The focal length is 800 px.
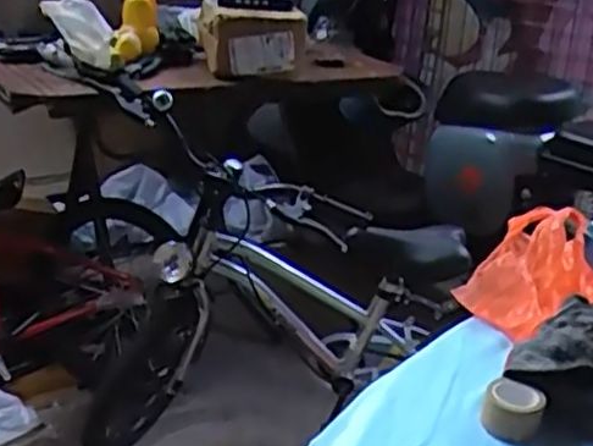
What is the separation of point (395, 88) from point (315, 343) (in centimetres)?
116.5

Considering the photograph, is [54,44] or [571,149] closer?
[54,44]

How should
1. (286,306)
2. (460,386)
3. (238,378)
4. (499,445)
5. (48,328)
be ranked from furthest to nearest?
(238,378) > (48,328) > (286,306) > (460,386) > (499,445)

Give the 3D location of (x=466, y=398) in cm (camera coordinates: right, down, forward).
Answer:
(11.8, 12.2, 56.0)

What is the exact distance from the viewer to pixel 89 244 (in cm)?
255.4

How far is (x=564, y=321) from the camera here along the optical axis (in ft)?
1.906

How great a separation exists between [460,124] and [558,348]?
1.828 meters

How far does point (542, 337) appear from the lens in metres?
0.570

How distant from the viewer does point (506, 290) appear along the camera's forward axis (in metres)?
0.684

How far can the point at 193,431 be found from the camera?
186.5 cm

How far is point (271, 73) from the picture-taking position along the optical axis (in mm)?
1732

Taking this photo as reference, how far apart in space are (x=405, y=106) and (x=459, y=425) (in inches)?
88.36

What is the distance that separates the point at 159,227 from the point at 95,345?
0.603m

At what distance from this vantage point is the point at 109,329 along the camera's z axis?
202.6 cm

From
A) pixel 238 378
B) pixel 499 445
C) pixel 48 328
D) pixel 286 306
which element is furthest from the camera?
pixel 238 378

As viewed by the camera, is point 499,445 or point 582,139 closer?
point 499,445

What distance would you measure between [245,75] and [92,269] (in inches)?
30.33

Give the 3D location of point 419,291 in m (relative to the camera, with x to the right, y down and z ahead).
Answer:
(0.242, 0.135, 1.599)

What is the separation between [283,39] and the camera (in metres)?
1.750

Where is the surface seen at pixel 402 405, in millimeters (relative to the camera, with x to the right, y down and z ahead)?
(72, 125, 551)

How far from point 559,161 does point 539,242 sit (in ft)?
4.835

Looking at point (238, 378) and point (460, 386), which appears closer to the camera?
point (460, 386)

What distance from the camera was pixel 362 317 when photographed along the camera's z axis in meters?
1.644
